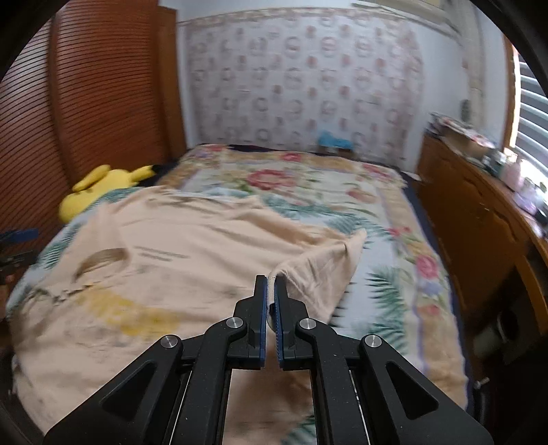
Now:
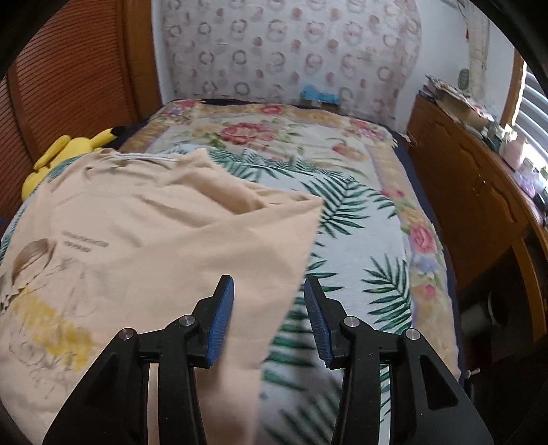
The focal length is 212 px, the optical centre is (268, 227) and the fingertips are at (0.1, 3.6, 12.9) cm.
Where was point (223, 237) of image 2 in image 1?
[280, 256]
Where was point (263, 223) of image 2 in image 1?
[308, 248]
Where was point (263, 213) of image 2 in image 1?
[307, 241]
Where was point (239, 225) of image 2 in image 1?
[290, 248]
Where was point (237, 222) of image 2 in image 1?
[288, 246]
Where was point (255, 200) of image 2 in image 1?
[301, 232]
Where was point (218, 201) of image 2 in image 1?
[273, 232]
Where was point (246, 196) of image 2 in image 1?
[294, 230]
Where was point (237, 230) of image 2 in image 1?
[289, 252]
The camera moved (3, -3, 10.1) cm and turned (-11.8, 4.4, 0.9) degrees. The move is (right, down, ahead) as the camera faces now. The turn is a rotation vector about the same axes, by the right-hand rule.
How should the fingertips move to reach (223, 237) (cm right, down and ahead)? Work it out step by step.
In image 1: (280, 256)
Lens distortion: small
Without the rotation = (280, 256) rotated by (11.8, -4.4, -0.9) degrees = (264, 212)
Parallax in x = 264 − 223 = 41 px
Pixels from centre = 264 − 268 = -4 px
Depth = (focal length × move right − pixels from centre × move ahead) / parallax = (212 × 3 − (-4) × 10.1) / 41 = (636 − (-40.4)) / 41 = 676.4 / 41 = 16.5 cm
Right of the camera = (x − centre x) × depth / focal length = (223 − 268) × 16.5 / 212 = -3.5 cm
Down from the camera = (y − centre y) × depth / focal length = (237 − 227) × 16.5 / 212 = 0.8 cm
From the fingertips = (right, down, depth) − fingertips = (-3.5, 0.8, 16.5) − (0.1, 3.6, 12.9) = (-3.6, -2.8, 3.6) cm
If I closed now, would that point be between the fingertips? no
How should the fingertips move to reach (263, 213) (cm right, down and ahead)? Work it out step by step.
In image 1: (307, 241)
Lens distortion: too large to triangulate
Estimated depth ≈ 17.0 cm
Right of the camera = (x − centre x) × depth / focal length = (263 − 268) × 17.0 / 212 = -0.4 cm
Down from the camera = (y − centre y) × depth / focal length = (213 − 227) × 17.0 / 212 = -1.1 cm
From the fingertips = (right, down, depth) − fingertips = (-0.4, -1.1, 17.0) − (0.1, 3.6, 12.9) = (-0.5, -4.7, 4.1) cm
If I closed now, would that point be between the fingertips? no
